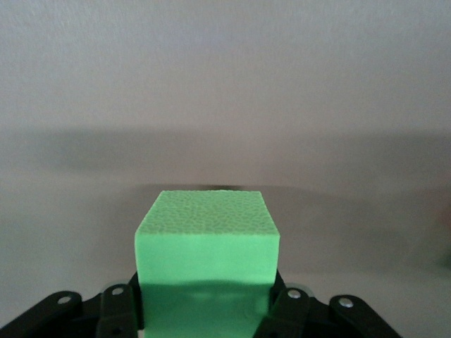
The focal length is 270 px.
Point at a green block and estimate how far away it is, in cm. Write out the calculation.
Location: (207, 244)
Endpoints: (137, 264), (276, 264)
Span in pixels = 276 - 137 = 139 px
Physical span ≈ 6.0 cm
Depth = focal length * physical span / span in pixels = 270 * 6.0 / 139 = 11.7 cm
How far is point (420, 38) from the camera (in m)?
0.160
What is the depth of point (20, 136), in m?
0.194
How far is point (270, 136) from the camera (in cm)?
18.4
